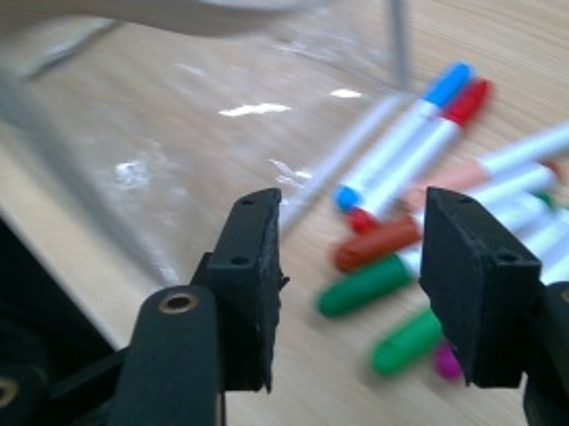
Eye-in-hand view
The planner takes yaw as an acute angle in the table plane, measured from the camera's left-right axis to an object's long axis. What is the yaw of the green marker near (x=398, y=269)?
22 deg.
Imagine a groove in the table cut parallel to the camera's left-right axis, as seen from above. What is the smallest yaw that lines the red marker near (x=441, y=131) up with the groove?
46 deg.
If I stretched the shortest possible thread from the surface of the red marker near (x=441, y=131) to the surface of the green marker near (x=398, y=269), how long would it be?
0.023 metres.
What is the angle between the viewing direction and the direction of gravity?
33 deg.
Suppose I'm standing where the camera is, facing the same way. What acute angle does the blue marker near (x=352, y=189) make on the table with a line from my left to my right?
48 deg.
